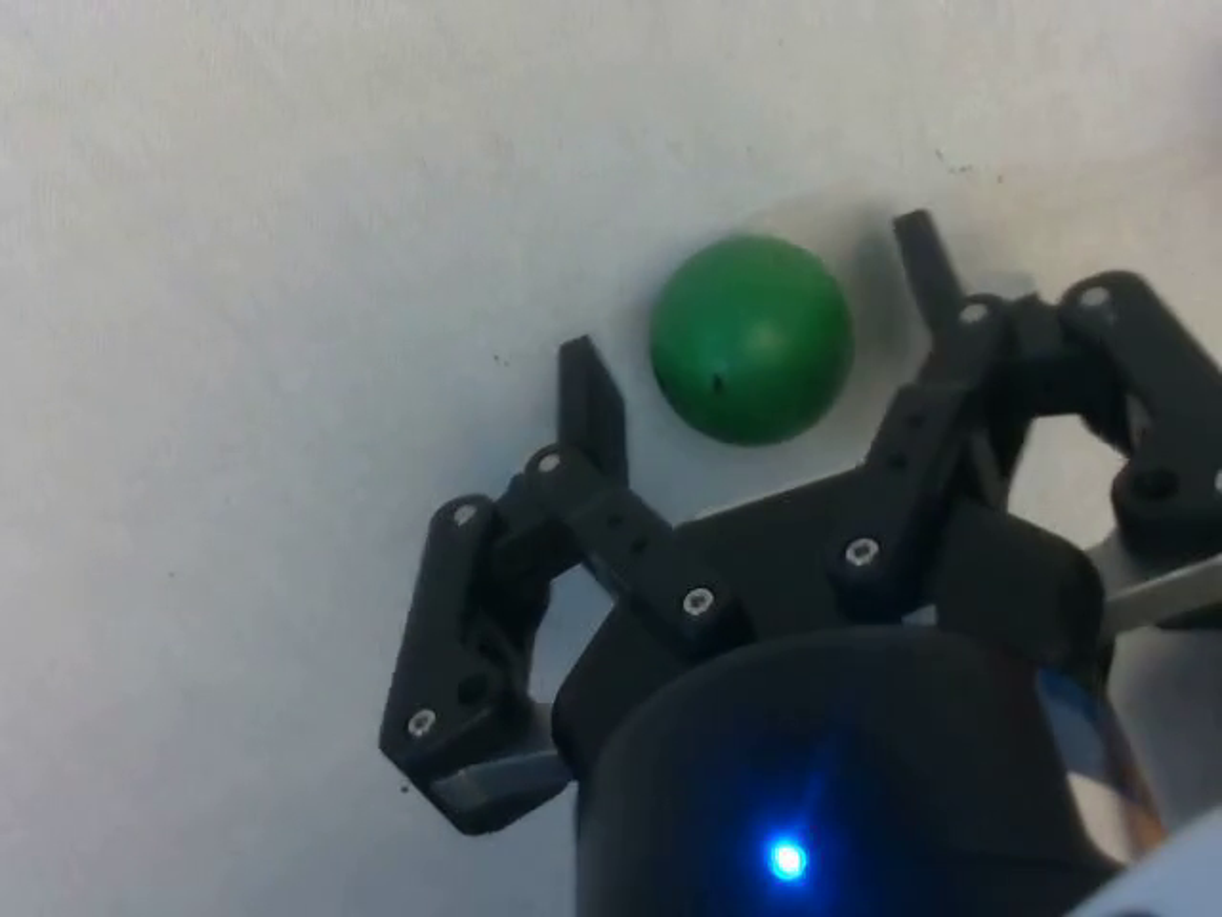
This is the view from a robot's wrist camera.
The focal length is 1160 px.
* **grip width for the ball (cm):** 4.2
